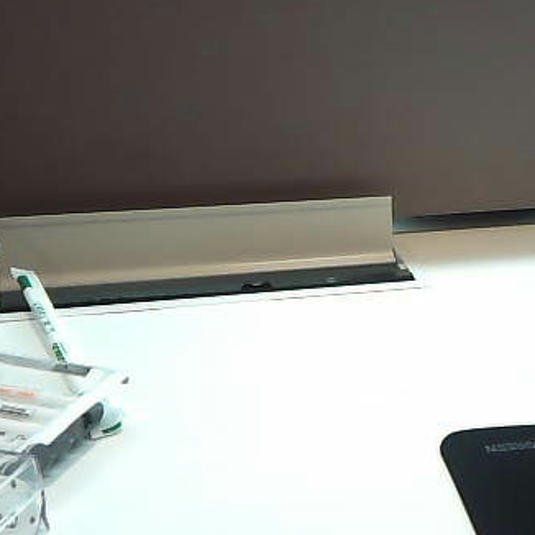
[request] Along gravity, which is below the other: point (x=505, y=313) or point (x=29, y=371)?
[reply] point (x=505, y=313)
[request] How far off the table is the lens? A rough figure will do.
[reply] approximately 244 millimetres
